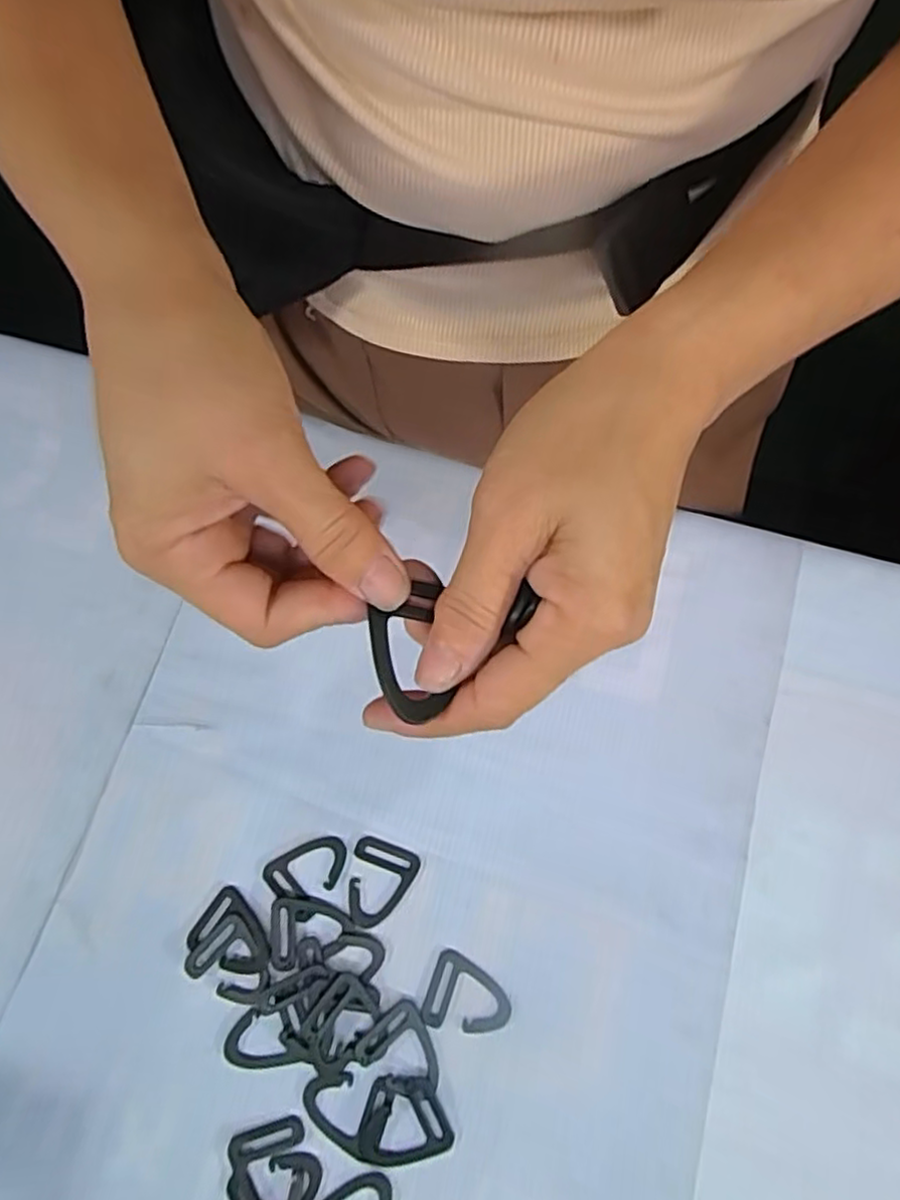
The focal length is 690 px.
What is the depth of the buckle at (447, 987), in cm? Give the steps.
Edges: (420, 1006), (511, 1006)
True size ≈ 4.7 cm
Size in the image = 511 - 420 = 91 px
Distance = focal length · true size / size in the image = 690 · 4.7 / 91 = 35.6 cm
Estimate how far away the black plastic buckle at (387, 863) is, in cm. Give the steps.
Edges: (370, 836), (370, 929)
True size ≈ 5.0 cm
Size in the image = 929 - 836 = 93 px
Distance = focal length · true size / size in the image = 690 · 5.0 / 93 = 37.1 cm
